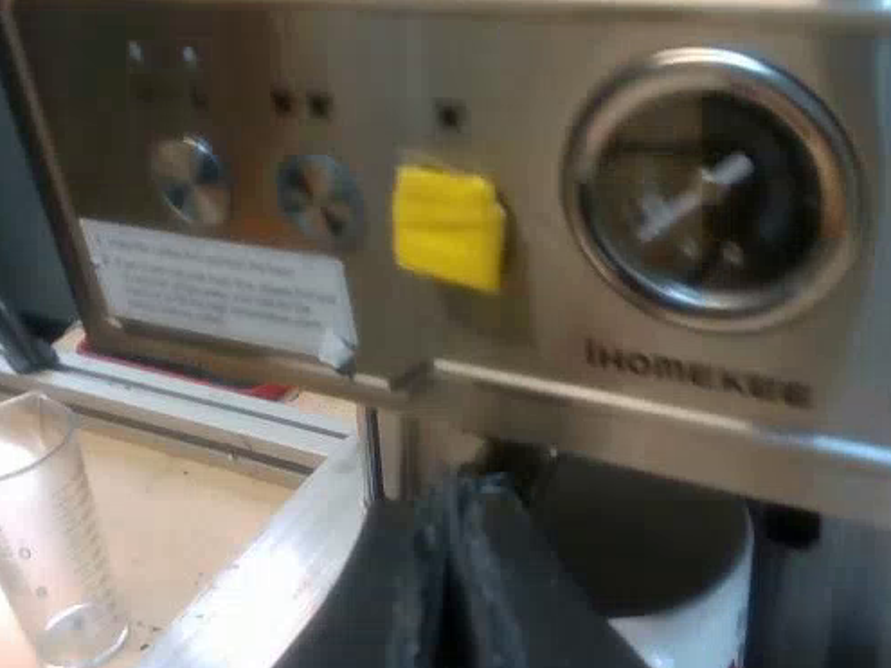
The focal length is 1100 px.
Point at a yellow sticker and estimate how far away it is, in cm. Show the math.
Location: (445, 225)
Endpoints: (440, 282), (457, 171)
Apparent span = sqrt((457 - 440)^2 + (282 - 171)^2) = 112 px
Actual span ≈ 2.0 cm
Depth = focal length * actual span / apparent span = 1100 * 2.0 / 112 = 19.6 cm
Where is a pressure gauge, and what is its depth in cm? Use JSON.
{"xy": [711, 195], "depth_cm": 17.0}
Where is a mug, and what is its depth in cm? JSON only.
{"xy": [702, 652], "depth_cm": 28.3}
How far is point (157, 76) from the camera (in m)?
0.209
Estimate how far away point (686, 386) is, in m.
0.189
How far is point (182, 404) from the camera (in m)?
0.605
